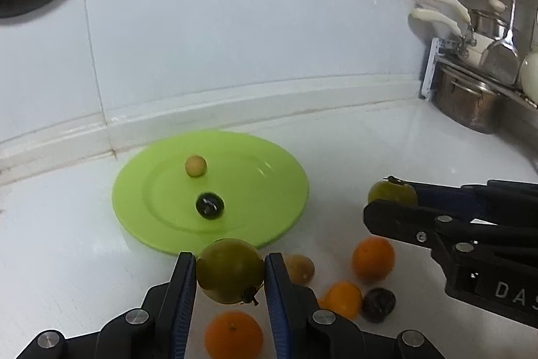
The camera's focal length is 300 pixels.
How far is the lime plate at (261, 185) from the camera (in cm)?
33.4
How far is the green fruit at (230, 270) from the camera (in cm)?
11.8
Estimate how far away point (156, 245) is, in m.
0.262
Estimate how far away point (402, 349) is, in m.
0.057
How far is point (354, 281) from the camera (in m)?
0.246
